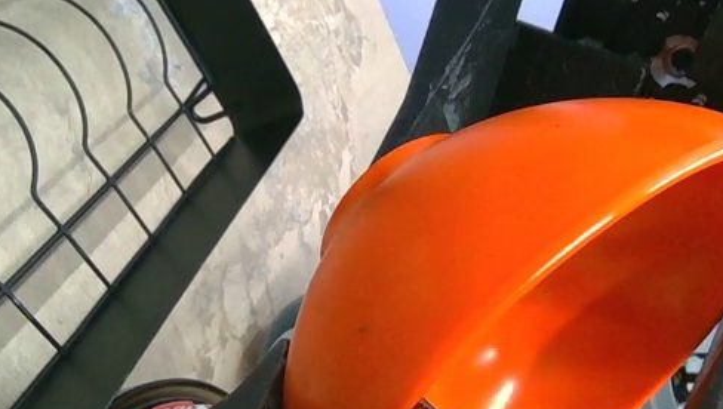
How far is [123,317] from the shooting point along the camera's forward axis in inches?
10.89

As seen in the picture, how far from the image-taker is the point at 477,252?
0.263ft

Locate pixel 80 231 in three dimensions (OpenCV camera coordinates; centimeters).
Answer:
(-12.9, 1.3, 29.3)

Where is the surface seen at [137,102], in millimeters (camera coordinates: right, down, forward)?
(-119, -54, 343)

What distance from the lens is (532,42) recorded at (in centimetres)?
18.4

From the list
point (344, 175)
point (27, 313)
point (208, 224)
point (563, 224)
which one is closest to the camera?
point (563, 224)

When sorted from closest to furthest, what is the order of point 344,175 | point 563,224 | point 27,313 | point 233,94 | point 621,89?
1. point 563,224
2. point 621,89
3. point 27,313
4. point 233,94
5. point 344,175

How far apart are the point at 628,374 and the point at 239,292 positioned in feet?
0.865

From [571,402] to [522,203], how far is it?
10.0 centimetres

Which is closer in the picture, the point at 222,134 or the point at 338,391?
the point at 338,391

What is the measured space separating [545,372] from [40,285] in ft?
0.700

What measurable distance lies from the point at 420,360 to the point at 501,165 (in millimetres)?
29

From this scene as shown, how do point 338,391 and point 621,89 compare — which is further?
point 621,89

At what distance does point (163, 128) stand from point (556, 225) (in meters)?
0.298

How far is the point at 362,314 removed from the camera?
0.086 metres

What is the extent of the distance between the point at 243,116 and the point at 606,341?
0.865 feet

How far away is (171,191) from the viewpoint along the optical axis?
345 mm

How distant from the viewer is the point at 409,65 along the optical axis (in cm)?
71.6

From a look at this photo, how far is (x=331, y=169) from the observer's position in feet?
1.659

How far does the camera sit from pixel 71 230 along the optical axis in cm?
28.8

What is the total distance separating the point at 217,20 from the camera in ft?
1.138

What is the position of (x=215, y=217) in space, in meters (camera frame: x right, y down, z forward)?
(-0.074, 0.007, 0.324)

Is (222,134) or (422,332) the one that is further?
(222,134)
